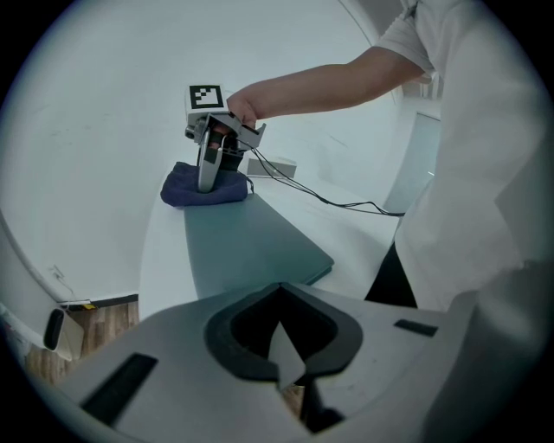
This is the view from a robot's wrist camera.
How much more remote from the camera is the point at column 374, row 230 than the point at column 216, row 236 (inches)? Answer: 6.2
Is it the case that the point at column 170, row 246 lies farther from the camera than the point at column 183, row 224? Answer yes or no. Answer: no
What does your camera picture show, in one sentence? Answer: A wide-angle view shows a person's arm reaching over a white table with a gripper device at a dark blue fabric bundle, beside a flat teal item, with another gripper's parts in the foreground.
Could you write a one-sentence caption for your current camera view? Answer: A person in a white shirt uses a hand-held gripper on a dark blue cloth bundle at a white table.
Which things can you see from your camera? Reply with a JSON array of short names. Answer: ["dark blue cloth bundle", "flat teal rectangular item", "white table", "hand-held gripper with a black-and-white marker", "black cables", "person in a white shirt", "white wall", "wooden floor"]
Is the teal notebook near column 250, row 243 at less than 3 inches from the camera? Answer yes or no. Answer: no
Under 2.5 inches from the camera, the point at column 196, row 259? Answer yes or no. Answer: no
